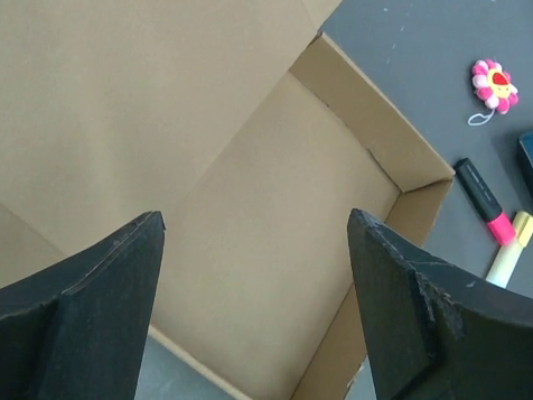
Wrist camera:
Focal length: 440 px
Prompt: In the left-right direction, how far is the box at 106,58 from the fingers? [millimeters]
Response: 82mm to the left or so.

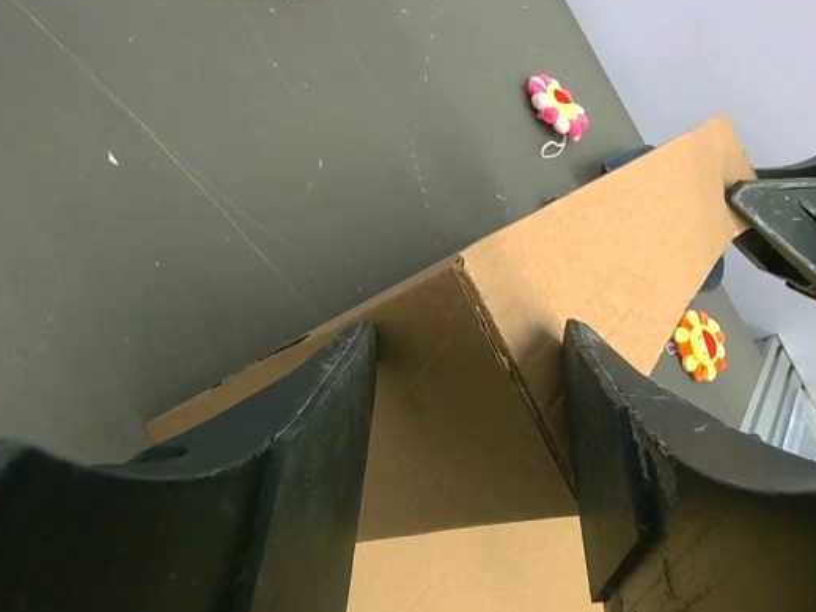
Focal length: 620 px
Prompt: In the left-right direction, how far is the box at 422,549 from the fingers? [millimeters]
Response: 23mm to the left or so.

